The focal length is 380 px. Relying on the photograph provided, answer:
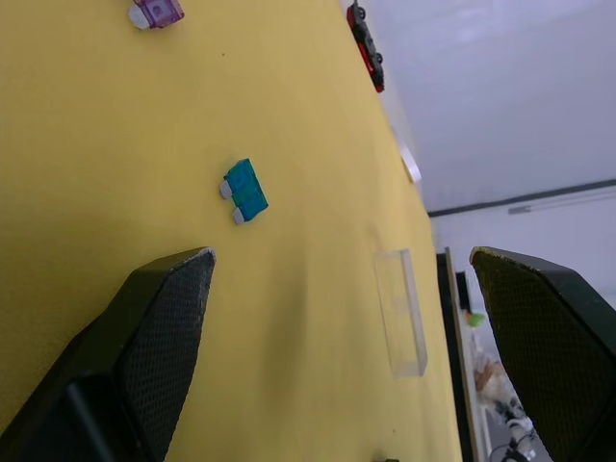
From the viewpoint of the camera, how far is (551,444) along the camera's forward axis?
0.07 metres

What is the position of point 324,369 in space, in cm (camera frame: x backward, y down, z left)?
(-16.2, 5.8, -0.8)

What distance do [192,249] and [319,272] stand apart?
0.09 metres

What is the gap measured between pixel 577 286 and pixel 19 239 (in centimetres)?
9.8

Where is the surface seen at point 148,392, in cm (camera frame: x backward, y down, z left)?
(-6.3, 2.7, 2.7)

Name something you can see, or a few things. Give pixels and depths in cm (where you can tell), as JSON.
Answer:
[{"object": "teal fuse", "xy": [244, 191], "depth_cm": 12.3}, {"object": "purple fuse", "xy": [156, 11]}, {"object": "clear cover", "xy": [401, 311]}]

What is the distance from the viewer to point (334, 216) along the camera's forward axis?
0.21m

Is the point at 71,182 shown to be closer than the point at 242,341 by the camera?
Yes

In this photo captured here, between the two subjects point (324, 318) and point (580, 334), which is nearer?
point (580, 334)

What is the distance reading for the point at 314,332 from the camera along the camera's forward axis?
0.522 ft

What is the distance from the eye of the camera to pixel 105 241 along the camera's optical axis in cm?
7.6

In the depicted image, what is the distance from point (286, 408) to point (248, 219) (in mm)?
64

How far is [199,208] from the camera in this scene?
10.8 cm

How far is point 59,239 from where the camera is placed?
0.07m

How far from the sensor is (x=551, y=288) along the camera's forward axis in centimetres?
6.8

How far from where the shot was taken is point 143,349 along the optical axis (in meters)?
0.06

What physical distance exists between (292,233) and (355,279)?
0.270ft

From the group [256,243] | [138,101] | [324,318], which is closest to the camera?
[138,101]
